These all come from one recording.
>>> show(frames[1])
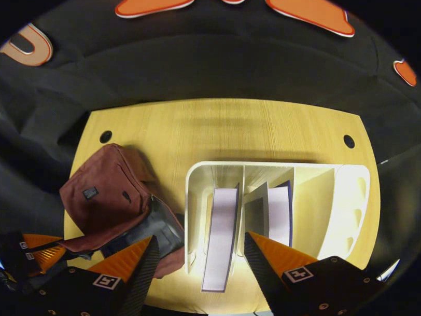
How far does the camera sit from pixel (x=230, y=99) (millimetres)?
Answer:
Roughly 515 mm.
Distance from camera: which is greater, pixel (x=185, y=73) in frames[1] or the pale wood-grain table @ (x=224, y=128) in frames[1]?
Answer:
The pale wood-grain table @ (x=224, y=128) in frames[1] is further.
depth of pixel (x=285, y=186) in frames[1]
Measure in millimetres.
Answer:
The depth is 180 mm.
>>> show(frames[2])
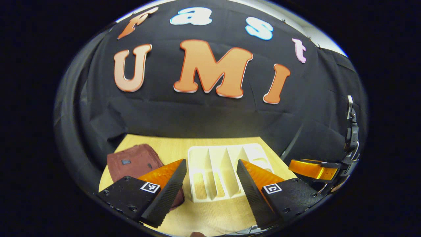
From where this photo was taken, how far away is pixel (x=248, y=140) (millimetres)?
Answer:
It's 716 mm away.
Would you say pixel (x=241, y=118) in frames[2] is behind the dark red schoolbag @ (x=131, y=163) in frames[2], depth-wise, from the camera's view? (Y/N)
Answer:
Y.
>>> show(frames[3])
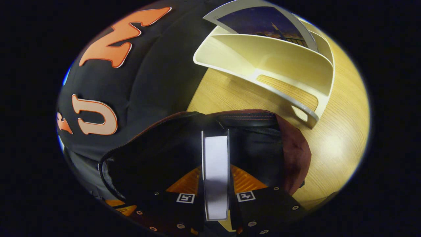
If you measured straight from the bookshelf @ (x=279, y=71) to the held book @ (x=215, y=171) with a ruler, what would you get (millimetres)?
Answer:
Best guess: 286 mm.
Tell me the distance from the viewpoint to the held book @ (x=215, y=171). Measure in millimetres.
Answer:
115 mm.
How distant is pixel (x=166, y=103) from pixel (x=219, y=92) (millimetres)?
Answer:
Somewhere around 250 mm.
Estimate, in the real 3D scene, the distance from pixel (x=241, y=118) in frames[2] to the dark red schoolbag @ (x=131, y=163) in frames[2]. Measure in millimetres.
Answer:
It's about 665 mm.
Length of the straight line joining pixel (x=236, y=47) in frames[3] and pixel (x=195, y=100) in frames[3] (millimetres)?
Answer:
Roughly 372 mm.
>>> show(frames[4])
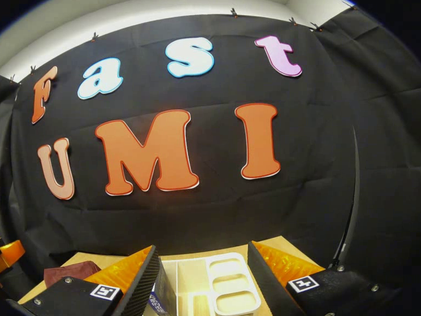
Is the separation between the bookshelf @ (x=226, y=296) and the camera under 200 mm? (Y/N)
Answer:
N.
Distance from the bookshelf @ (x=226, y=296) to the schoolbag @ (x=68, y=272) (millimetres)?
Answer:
~570 mm
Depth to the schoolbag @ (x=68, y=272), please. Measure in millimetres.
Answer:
334 mm or so.
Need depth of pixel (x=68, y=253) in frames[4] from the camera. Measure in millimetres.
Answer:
Depth: 566 mm.
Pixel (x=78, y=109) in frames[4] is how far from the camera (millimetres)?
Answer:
Somewhere near 520 mm.
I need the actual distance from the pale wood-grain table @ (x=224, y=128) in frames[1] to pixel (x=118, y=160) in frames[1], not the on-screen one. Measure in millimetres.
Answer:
I get 304 mm.
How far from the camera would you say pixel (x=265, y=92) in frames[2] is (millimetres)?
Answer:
513 mm or so.
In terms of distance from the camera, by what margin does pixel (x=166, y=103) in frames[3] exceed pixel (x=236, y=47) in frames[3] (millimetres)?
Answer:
Something like 275 mm.
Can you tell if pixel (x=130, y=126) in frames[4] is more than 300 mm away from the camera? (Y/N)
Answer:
Y.
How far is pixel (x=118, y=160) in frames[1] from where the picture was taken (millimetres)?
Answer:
Estimated at 339 mm.
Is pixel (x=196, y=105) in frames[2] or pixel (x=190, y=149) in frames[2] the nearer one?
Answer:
Pixel (x=190, y=149) in frames[2], it seems.
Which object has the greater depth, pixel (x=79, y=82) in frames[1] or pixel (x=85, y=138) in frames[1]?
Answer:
That would be pixel (x=85, y=138) in frames[1].
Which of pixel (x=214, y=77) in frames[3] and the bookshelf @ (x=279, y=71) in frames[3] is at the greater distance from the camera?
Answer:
Pixel (x=214, y=77) in frames[3] is further.
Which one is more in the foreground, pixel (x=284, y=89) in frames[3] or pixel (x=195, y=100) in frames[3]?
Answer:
Closer: pixel (x=284, y=89) in frames[3]
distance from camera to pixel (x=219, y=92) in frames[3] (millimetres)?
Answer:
Depth: 383 mm.
